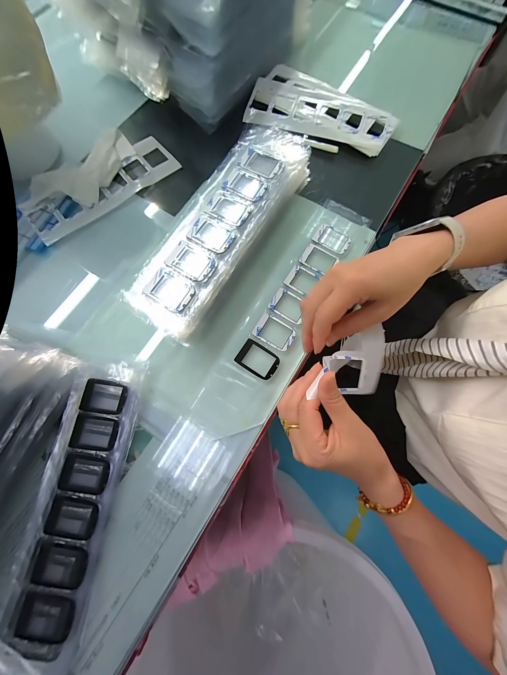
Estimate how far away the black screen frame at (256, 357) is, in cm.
28.0
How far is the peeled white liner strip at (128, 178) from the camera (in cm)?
34.0
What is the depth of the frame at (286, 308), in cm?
29.7
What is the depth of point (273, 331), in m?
0.286
